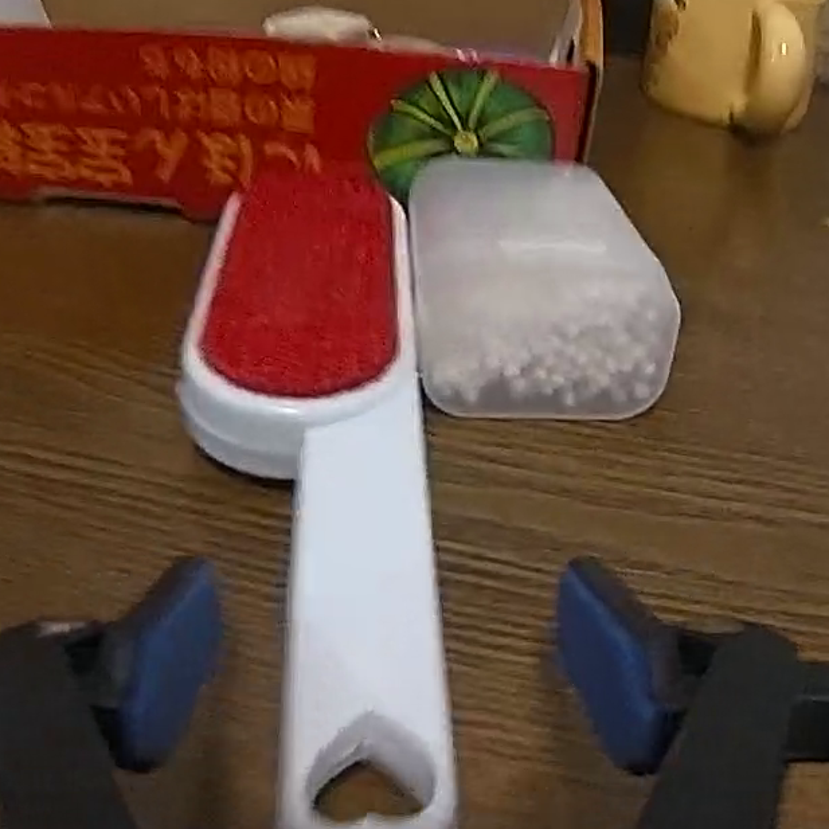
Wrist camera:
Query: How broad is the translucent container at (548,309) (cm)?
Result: roughly 6.5 centimetres
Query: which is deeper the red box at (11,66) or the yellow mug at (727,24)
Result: Probably the yellow mug.
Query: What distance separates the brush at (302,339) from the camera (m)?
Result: Approximately 0.232 metres.
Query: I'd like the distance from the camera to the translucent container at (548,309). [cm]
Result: About 24.1 centimetres.
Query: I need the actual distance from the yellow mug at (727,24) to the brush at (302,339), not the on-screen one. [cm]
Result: Straight line: 34.6 centimetres.
